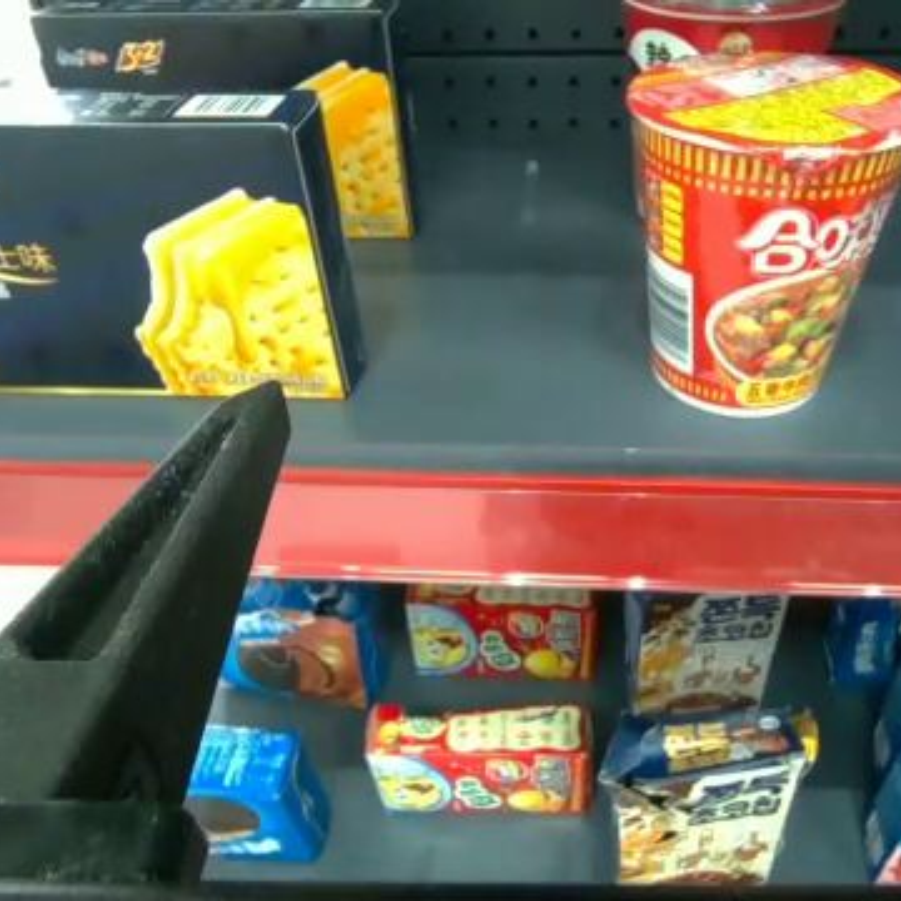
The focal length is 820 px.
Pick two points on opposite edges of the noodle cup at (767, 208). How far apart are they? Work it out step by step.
Physical span ≈ 12.4 cm
Endpoints: (741, 414), (787, 54)
Span in the image = √((787 - 741)² + (414 - 54)²) = 363 px
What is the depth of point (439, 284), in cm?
37.8
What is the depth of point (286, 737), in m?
0.57
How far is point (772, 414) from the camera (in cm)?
29.8
